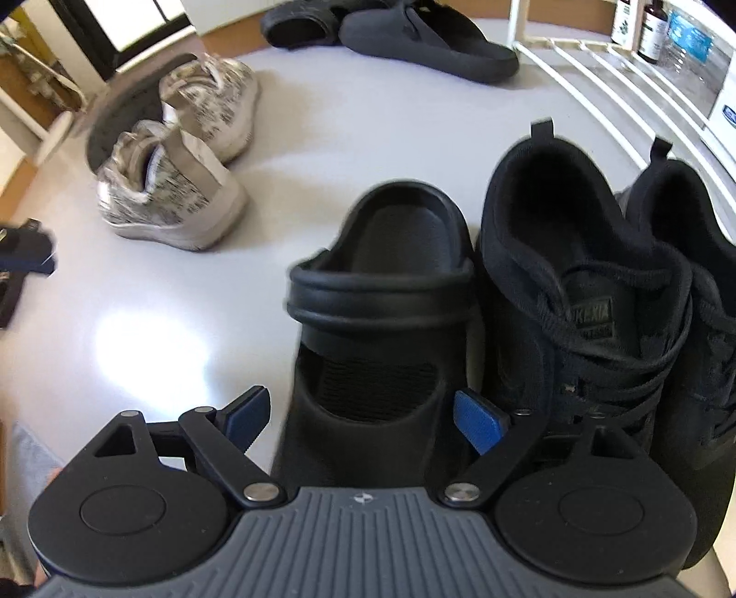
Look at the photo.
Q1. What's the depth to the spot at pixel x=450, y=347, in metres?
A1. 0.13

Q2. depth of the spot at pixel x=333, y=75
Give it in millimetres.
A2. 414

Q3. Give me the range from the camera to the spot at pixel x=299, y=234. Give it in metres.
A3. 0.30

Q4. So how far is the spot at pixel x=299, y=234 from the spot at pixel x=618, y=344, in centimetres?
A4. 26

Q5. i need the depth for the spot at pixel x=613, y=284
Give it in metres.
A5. 0.14

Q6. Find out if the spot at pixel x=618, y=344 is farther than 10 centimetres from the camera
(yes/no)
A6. Yes

